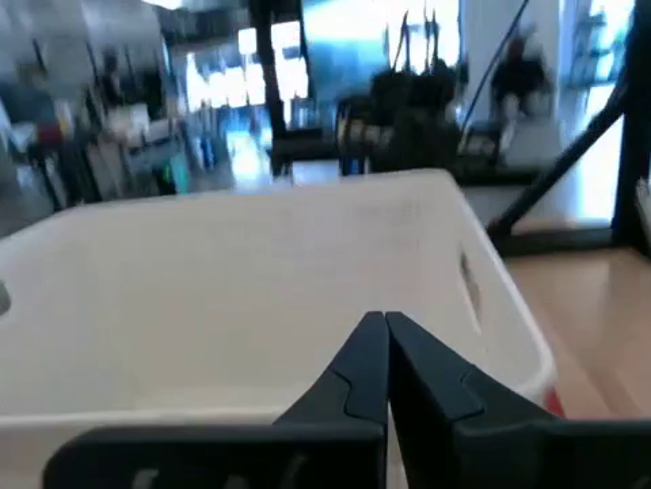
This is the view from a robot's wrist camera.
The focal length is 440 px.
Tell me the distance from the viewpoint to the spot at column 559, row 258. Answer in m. roughly 0.684 meters
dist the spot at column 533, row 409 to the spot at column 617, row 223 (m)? roughly 0.757 meters
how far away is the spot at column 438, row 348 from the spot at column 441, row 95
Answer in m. roughly 0.490 meters
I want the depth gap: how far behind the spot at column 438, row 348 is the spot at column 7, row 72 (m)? roughly 4.225 meters
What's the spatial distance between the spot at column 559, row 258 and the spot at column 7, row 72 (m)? roughly 5.264 meters
